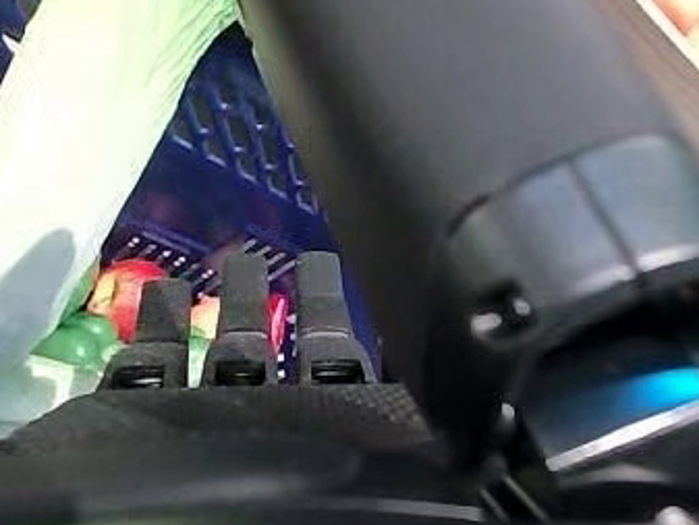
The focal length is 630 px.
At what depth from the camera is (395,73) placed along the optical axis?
6.1 cm

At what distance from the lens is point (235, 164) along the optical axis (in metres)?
0.44

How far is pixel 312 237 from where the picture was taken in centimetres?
49.5

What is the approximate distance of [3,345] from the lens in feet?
1.09

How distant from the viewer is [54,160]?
0.930 feet

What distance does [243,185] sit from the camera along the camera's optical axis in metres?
0.46

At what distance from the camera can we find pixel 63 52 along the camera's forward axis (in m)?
0.26

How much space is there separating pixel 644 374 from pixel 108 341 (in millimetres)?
433

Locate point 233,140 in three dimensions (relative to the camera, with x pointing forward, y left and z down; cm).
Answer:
(41.8, 7.8, -8.4)

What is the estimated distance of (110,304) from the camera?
18.10 inches

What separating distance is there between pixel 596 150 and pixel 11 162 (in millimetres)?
292

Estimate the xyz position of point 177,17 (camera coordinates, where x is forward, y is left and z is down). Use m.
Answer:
(0.264, 0.075, -0.108)

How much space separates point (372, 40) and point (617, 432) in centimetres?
4.3

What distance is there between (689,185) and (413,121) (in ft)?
0.08

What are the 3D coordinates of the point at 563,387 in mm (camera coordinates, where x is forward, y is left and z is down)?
(59, -19, 11)

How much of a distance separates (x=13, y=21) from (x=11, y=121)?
0.10 m

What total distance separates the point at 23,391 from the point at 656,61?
15.66 inches

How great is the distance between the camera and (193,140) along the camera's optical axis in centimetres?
41.7
